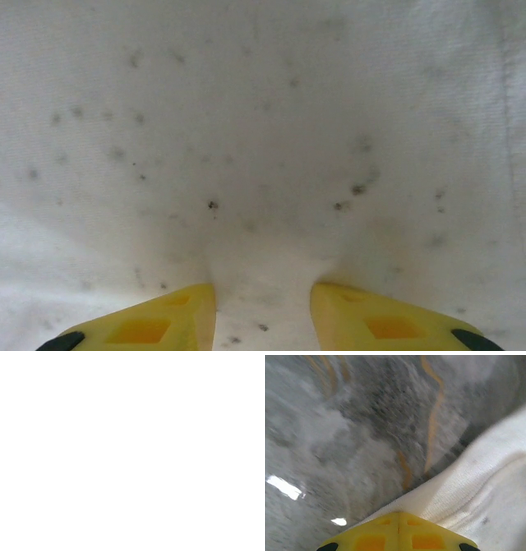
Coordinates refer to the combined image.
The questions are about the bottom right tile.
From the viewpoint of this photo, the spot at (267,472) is 8 centimetres away.
